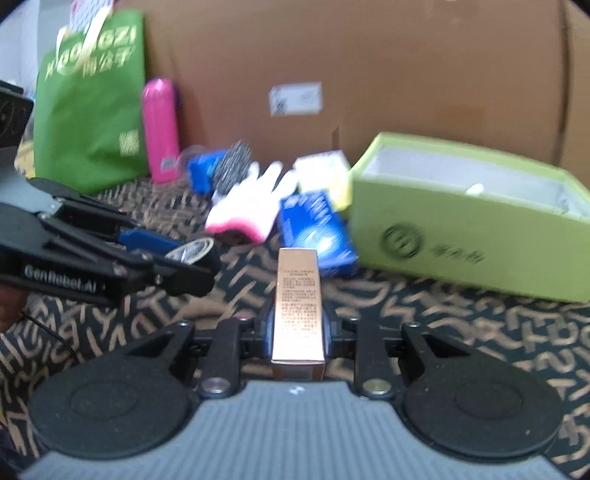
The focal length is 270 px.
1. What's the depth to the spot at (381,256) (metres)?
0.231
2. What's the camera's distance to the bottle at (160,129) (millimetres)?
423
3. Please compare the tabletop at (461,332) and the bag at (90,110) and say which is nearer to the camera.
tabletop
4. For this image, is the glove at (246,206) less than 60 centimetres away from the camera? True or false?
True.
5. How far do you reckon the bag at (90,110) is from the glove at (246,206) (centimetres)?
42.0
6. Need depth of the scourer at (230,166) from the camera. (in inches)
14.3
